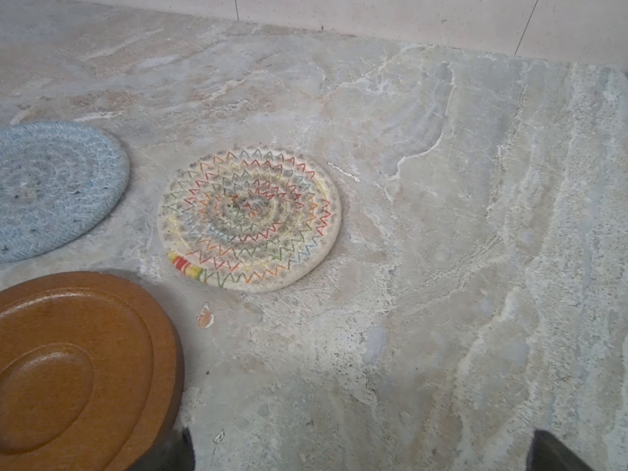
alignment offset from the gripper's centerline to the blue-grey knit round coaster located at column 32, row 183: left by 19.7 cm and up by 2.8 cm
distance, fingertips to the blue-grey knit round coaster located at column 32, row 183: 24.3 cm
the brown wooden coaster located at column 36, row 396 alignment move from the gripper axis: left by 13.3 cm and down by 2.7 cm
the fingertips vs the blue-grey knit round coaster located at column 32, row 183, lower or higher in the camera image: lower
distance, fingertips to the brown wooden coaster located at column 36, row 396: 14.1 cm
